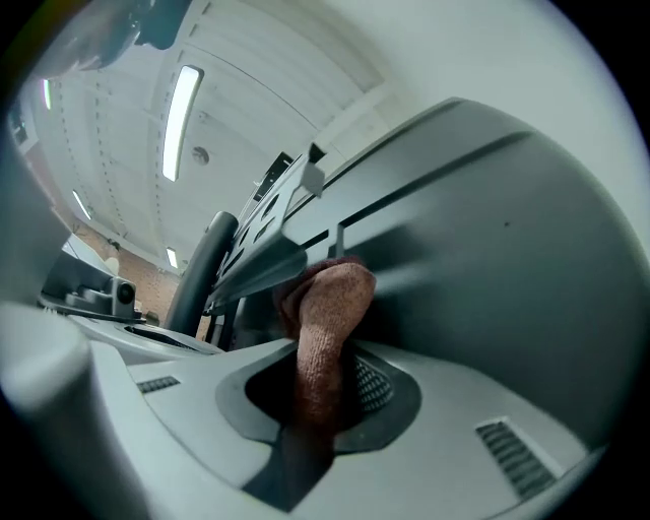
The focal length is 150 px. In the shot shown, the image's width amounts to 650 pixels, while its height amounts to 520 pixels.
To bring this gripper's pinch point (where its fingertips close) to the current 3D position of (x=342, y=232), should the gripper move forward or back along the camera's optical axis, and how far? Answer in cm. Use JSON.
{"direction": "forward", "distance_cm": 6.9}

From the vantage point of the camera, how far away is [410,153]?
0.490 feet

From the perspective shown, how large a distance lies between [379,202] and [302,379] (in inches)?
6.43

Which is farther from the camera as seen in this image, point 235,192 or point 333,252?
point 235,192

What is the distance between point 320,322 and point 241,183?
1974mm

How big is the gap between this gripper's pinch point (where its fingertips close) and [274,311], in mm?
112

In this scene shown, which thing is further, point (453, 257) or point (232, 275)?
point (232, 275)

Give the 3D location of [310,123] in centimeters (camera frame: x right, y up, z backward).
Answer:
(-12.2, 120.4, -109.2)

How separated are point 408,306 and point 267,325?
0.593ft

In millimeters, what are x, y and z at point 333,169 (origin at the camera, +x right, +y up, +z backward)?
(99, 933, -1451)

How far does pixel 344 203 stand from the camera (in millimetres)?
204

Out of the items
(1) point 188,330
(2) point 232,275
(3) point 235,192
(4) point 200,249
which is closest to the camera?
(2) point 232,275

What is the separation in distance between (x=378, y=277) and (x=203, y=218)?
2.656m

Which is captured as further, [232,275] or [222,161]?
[222,161]

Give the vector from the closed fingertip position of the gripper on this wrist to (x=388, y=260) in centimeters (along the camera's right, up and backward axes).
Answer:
(5.9, 5.2, -1.1)

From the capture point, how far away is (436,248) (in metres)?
0.093

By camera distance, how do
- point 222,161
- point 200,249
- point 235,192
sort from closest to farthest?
point 200,249 → point 222,161 → point 235,192

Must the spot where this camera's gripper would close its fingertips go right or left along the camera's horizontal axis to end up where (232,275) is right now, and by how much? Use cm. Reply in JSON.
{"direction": "left", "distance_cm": 7.0}

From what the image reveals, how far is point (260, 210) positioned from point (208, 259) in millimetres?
124

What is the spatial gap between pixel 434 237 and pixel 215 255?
274mm

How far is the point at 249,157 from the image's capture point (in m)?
1.315

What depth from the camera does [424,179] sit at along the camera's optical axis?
11.9 centimetres

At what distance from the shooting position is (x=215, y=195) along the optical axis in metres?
1.636

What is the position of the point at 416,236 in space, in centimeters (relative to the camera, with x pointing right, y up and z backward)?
(7.2, 1.8, -10.8)

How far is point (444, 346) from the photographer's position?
2.58 inches

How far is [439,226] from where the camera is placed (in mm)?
97

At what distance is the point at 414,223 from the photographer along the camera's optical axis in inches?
4.45
